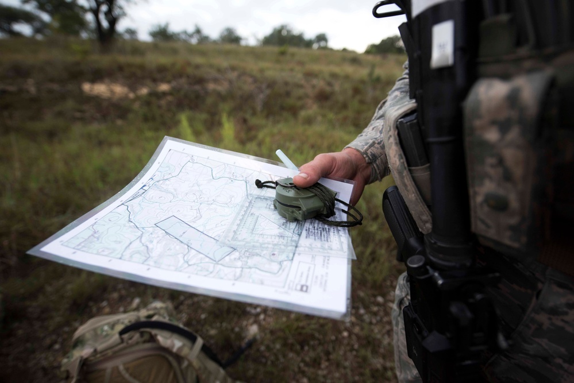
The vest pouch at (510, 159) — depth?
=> 298 mm
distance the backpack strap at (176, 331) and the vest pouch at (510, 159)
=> 735 mm
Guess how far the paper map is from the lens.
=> 465 mm
